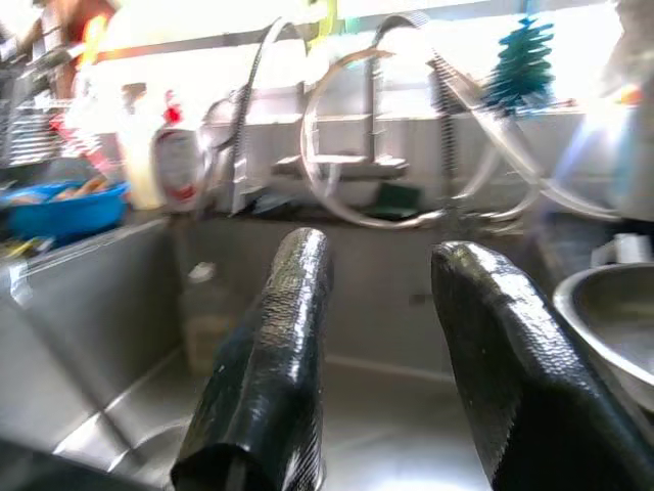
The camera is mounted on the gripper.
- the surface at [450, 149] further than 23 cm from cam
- Yes.
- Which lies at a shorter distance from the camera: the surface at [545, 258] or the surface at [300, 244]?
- The closer one is the surface at [300, 244].
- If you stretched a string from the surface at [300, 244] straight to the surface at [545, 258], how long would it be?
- Looks like 38.4 cm.
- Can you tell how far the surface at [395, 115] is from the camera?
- Estimated at 54.2 cm.
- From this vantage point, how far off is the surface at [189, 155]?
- The camera is 61.3 cm from the surface at [189, 155].
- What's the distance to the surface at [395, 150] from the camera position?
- It's about 53.8 cm away.
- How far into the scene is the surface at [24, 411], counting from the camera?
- 43.1 cm.
